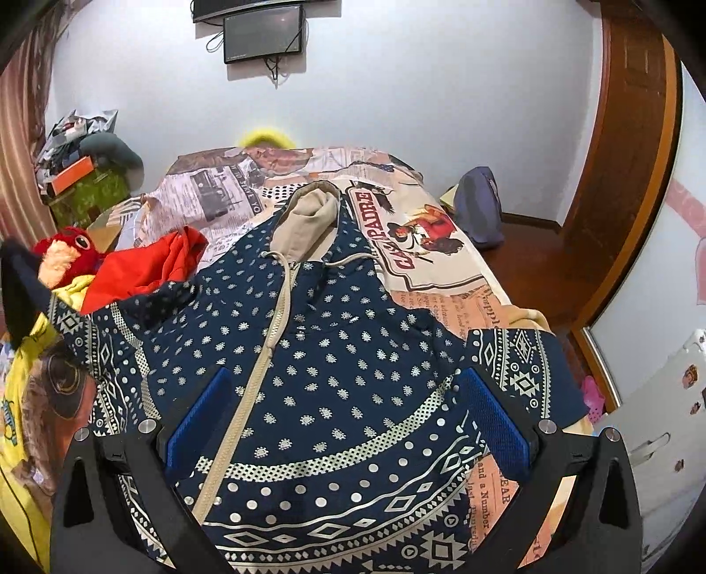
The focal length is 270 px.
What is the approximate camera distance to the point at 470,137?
1.25 m

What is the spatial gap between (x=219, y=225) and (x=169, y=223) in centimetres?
12.3

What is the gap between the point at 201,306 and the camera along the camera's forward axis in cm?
32.7

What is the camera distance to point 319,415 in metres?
0.23

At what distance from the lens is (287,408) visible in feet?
0.75

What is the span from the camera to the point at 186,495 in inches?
5.46

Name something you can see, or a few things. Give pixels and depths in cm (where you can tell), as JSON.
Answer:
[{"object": "bed", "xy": [441, 264], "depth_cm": 46.1}, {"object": "red plush", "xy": [66, 251]}, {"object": "wall screen", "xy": [264, 32]}]

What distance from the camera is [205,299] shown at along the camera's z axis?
0.33 meters

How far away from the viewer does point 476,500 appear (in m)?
0.17

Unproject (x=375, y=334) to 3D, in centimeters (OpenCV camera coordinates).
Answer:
(3.5, 4.9, 30.8)

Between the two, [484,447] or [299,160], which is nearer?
[484,447]

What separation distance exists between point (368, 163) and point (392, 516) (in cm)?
73.5

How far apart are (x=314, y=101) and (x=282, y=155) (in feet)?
2.38

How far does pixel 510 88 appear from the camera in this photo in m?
1.00

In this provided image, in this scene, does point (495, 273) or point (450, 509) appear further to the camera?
point (495, 273)

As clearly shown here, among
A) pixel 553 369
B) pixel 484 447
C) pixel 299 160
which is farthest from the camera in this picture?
pixel 299 160

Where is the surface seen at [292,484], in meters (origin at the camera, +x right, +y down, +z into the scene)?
(-0.040, 0.147, 0.167)

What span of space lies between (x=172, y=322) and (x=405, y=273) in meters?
0.35
